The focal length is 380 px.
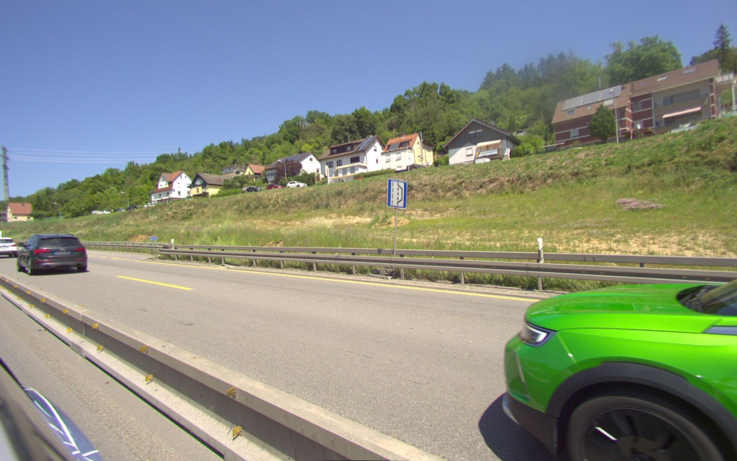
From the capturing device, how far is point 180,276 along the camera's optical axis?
14.3 metres

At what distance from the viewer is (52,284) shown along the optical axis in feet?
41.4

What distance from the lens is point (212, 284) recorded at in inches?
473

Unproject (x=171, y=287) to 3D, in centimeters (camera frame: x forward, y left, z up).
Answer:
(1117, 559, -166)

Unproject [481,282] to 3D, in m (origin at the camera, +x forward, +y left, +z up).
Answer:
(10.17, -3.15, -1.38)

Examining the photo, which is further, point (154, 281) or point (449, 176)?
point (449, 176)

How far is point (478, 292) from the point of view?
902 centimetres

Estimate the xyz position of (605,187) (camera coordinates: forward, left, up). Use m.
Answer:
(29.68, -18.80, 3.17)

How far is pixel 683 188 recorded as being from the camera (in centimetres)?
2519

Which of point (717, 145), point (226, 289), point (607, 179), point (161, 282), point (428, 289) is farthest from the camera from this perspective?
point (607, 179)

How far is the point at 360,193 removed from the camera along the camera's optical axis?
53639mm

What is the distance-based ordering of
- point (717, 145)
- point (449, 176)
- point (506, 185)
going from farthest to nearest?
point (449, 176) > point (506, 185) > point (717, 145)

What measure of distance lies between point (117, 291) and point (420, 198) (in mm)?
39927

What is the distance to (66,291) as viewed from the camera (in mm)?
10740

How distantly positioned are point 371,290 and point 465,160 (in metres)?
61.3

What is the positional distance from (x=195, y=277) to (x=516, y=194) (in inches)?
1322

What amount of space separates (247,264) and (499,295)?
12.0 m

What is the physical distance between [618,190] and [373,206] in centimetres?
2744

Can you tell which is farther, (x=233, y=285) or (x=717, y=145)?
(x=717, y=145)

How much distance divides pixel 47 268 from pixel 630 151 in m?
42.6

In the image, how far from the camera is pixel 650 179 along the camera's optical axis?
27784 millimetres

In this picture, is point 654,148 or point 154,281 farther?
point 654,148

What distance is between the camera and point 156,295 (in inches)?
384
